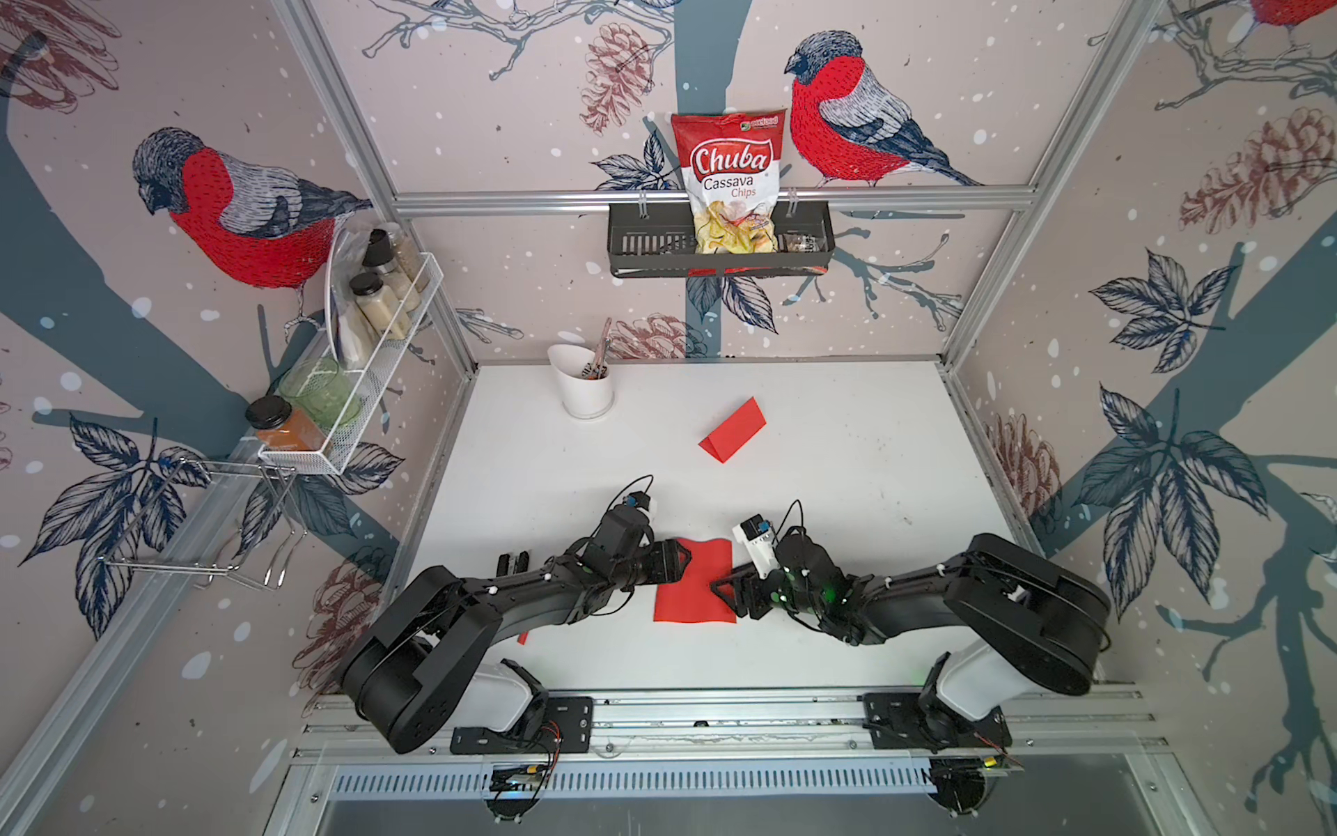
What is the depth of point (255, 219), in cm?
68.6
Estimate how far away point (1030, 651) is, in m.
0.449
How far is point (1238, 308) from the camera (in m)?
0.624
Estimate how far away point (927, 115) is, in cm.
86.7
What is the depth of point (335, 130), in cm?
82.0
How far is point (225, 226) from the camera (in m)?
0.641
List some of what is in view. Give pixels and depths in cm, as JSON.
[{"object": "chrome wire hook rack", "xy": [217, 517], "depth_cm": 57.8}, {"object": "wooden utensil in cup", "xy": [597, 369], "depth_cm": 111.1}, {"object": "white utensil cup", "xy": [581, 397], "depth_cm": 109.1}, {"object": "white wire spice rack", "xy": [379, 283], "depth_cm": 77.1}, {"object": "green contents glass jar", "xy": [326, 397], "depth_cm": 67.5}, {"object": "Chuba cassava chips bag", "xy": [731, 161], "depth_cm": 81.5}]
